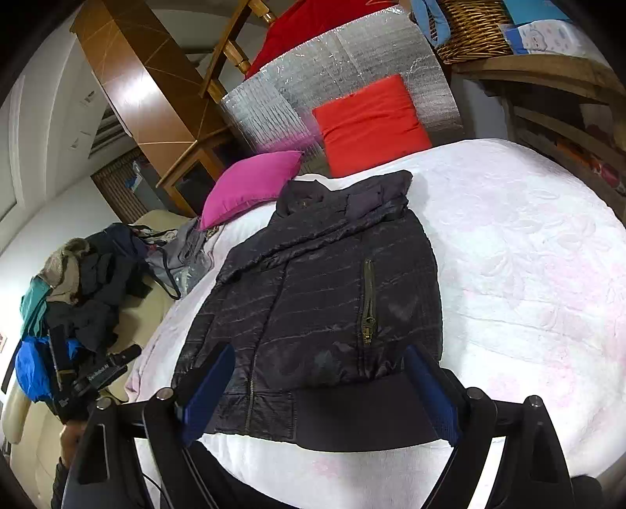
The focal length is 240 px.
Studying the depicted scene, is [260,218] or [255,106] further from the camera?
[255,106]

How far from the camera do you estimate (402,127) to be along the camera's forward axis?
26.63 inches

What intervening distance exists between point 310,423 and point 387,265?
0.717 ft

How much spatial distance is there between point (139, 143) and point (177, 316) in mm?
1014

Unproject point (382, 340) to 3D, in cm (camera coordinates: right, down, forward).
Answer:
(6.6, 6.7, 23.4)

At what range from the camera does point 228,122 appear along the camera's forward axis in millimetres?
960

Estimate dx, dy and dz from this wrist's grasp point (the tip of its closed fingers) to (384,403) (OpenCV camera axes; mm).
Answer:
(62, 83, 67)

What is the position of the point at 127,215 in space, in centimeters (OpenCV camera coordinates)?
(-338.1, -105.5, 319.6)

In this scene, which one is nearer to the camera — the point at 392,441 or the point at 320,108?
the point at 392,441

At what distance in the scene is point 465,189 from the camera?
38.1 cm

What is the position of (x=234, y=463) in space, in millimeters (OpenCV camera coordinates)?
(-111, 251, 234)

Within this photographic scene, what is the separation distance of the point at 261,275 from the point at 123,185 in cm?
455.7

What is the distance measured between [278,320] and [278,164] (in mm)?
639

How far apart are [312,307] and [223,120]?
1158 millimetres

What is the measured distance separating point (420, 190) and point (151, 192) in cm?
434.9

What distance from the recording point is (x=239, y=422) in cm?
26.6

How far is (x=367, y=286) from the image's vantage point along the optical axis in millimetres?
310

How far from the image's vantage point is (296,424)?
22.7 cm

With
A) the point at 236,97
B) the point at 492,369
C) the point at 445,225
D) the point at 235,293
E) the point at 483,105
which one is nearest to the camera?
the point at 492,369

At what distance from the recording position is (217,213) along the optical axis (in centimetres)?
78.3

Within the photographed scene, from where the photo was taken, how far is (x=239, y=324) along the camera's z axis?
41.3 centimetres

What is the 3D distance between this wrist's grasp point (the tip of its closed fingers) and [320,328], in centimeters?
16.9

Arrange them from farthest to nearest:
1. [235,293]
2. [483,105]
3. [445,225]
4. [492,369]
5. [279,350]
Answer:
[483,105], [235,293], [445,225], [279,350], [492,369]

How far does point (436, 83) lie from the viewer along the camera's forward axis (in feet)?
2.036

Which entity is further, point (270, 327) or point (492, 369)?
point (270, 327)

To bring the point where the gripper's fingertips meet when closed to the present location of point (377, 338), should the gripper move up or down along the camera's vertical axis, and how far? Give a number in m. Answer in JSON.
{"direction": "down", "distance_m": 0.029}

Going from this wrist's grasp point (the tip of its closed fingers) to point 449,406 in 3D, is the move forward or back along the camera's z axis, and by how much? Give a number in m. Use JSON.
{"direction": "back", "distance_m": 0.065}
